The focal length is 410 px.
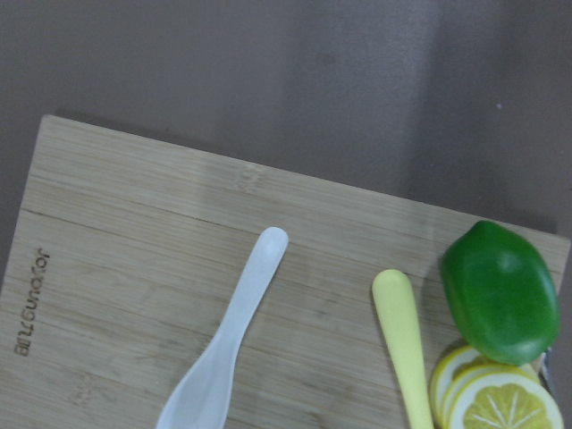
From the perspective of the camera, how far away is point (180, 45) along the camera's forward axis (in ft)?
0.90

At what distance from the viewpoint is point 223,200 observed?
0.829 feet

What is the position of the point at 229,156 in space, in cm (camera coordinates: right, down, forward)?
(-3.6, -3.5, 25.4)

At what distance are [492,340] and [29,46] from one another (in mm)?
338

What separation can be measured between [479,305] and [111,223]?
0.705 ft

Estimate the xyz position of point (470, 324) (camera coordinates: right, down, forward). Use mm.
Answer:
(88, 54, 199)

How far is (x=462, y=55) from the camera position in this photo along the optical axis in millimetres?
255

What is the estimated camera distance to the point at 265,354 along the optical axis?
0.816ft

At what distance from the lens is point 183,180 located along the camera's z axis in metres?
0.26

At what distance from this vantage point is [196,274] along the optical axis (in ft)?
0.83

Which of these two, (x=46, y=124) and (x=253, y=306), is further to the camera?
(x=46, y=124)

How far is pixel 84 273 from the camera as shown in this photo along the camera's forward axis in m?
0.26

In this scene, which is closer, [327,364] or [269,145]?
[327,364]

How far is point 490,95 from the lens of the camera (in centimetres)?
25.3

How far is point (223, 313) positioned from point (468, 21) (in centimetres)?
23.5

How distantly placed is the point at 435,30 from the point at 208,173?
16.7cm

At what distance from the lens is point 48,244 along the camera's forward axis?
0.868ft

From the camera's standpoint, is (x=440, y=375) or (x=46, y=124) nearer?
(x=440, y=375)

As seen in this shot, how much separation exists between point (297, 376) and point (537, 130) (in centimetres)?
20.8

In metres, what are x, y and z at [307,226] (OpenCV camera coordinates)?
(0.012, 0.008, 0.247)

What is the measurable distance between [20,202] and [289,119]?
192 millimetres
